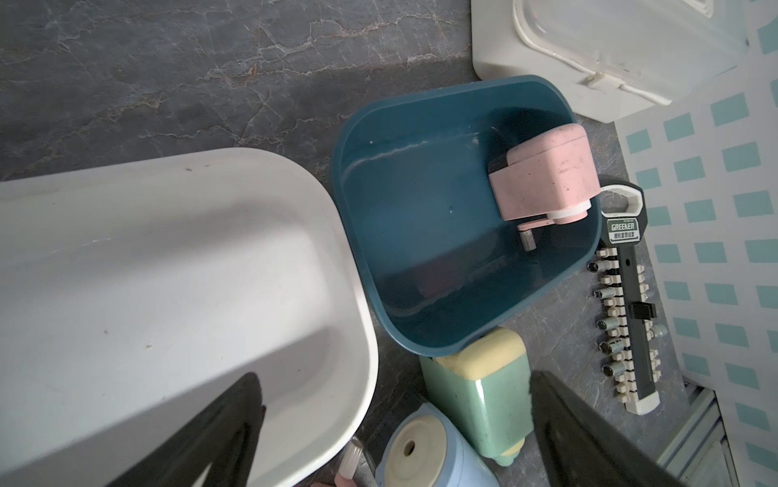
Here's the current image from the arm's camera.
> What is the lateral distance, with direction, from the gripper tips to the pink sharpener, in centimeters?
Right by 13.2cm.
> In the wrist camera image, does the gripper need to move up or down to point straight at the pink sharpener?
Up.
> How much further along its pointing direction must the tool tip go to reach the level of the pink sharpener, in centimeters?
16.3cm.
